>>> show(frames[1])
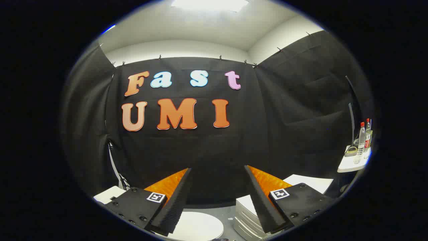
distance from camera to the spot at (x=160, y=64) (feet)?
3.6 ft
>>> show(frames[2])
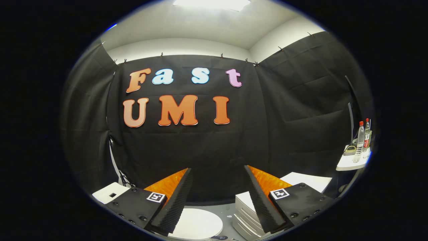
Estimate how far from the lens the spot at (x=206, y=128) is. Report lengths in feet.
3.7 ft
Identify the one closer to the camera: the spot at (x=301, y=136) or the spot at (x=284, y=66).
the spot at (x=301, y=136)
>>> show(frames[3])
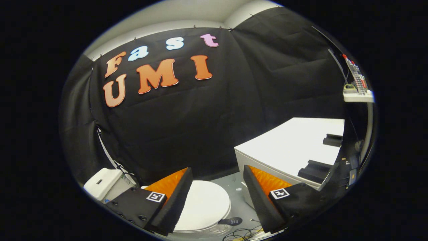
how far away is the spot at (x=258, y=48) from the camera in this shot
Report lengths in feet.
3.0 ft
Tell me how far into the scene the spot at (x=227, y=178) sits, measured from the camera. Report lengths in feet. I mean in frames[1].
3.7 ft
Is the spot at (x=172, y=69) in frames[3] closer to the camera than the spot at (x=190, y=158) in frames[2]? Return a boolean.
true
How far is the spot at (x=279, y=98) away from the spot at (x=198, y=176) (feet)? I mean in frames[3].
4.7 ft
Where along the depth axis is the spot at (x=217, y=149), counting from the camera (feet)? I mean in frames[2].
3.7 ft
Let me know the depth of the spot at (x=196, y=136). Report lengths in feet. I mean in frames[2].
3.6 ft
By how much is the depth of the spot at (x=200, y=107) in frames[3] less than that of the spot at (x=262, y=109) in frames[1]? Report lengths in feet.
1.0 ft
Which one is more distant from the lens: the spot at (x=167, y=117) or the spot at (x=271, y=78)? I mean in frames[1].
the spot at (x=271, y=78)
